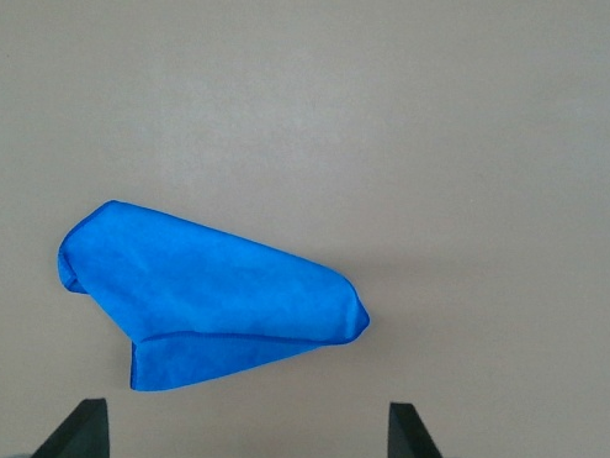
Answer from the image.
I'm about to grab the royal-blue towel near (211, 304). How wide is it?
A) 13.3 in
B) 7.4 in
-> B
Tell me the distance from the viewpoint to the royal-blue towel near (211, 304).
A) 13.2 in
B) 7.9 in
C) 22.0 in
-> C
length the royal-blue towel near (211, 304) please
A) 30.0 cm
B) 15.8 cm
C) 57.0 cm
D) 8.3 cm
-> A
